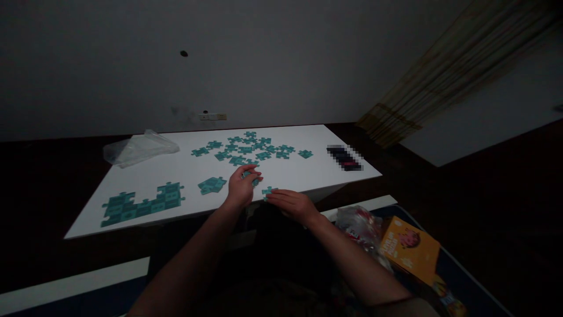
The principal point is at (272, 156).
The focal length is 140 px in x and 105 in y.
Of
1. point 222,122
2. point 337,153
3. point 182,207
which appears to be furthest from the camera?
point 222,122

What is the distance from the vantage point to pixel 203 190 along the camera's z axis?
390 mm

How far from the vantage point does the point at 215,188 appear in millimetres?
394

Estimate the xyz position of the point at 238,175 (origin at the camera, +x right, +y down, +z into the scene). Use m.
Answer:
(-0.093, 0.068, 0.368)

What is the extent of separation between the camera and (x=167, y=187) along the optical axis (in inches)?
15.44

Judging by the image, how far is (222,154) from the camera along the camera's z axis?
51.2cm

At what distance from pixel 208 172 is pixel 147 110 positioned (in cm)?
126.2

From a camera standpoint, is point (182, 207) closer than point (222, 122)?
Yes

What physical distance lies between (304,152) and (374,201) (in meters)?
0.55

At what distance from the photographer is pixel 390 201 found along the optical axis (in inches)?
28.79

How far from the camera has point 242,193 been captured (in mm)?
324

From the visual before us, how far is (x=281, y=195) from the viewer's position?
14.89 inches

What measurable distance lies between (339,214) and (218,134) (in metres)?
0.72

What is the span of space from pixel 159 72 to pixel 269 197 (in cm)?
160.5

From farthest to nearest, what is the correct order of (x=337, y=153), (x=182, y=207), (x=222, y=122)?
(x=222, y=122) → (x=337, y=153) → (x=182, y=207)

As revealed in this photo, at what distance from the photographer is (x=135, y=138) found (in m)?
0.52

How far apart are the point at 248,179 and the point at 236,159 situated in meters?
0.18

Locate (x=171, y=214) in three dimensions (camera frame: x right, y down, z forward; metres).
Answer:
(-0.254, 0.193, 0.340)

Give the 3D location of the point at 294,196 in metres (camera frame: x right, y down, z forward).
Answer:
(0.060, 0.142, 0.371)

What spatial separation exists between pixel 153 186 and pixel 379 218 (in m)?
0.92

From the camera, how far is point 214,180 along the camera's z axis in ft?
1.36
